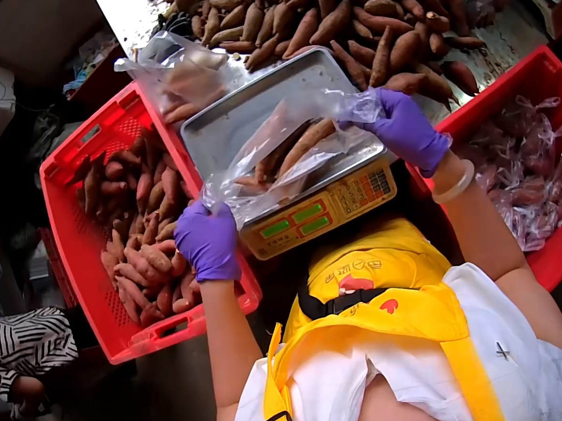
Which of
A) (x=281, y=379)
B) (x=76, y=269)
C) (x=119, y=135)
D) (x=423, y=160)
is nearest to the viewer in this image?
(x=281, y=379)

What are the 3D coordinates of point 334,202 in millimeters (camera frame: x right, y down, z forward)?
(104, -16, 570)

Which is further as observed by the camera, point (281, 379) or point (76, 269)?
point (76, 269)

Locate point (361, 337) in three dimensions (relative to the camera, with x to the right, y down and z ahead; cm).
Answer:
(7.9, 11.6, 25.1)

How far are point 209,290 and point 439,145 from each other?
1.102 feet

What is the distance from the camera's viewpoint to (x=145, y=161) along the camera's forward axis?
0.802 m

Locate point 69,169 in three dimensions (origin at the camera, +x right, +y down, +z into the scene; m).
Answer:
(-0.638, -0.129, 0.726)

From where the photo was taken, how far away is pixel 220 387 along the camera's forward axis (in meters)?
0.363

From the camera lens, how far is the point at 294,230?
0.592 meters

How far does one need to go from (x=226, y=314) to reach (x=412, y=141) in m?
0.312

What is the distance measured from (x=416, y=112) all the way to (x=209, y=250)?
308mm

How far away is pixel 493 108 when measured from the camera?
62.7 centimetres

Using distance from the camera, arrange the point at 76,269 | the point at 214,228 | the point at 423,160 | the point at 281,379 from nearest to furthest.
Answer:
the point at 281,379, the point at 423,160, the point at 214,228, the point at 76,269

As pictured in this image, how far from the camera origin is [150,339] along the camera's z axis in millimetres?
578

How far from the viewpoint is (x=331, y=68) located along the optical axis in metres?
0.526

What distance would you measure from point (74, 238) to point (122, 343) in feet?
1.093

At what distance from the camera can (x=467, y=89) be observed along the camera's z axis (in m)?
0.566

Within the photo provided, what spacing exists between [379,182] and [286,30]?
0.416 m

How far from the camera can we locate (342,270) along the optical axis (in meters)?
0.416

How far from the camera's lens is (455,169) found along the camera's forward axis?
1.002 ft

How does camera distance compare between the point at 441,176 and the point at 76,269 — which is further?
the point at 76,269

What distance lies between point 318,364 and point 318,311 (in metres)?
0.156
